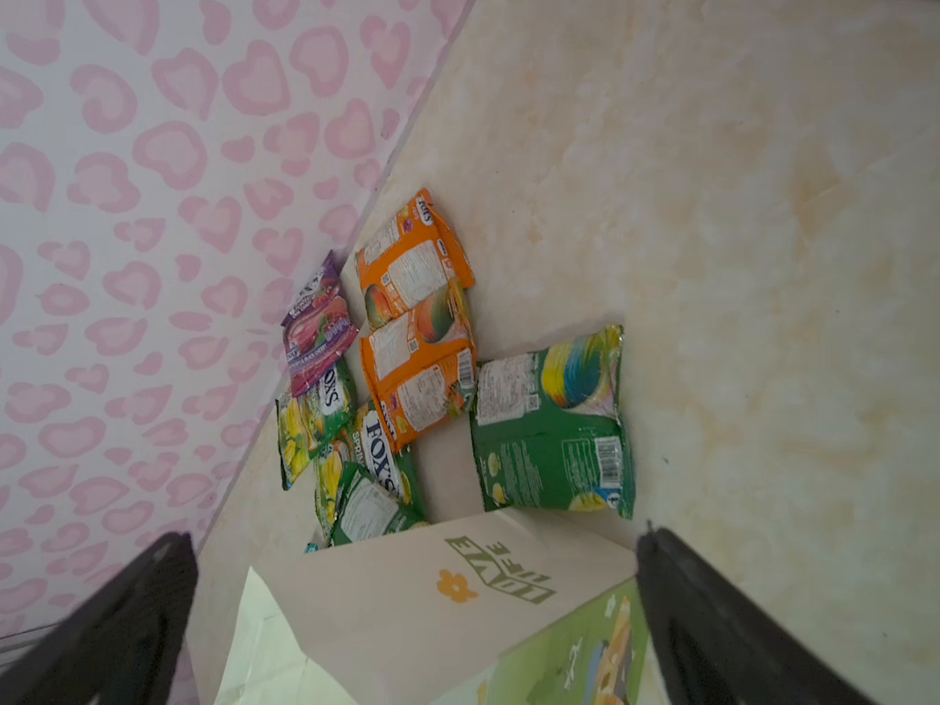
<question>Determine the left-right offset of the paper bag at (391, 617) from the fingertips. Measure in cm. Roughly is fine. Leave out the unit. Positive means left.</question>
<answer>+1</answer>
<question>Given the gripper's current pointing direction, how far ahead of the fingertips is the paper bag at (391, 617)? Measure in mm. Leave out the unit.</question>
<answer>70</answer>
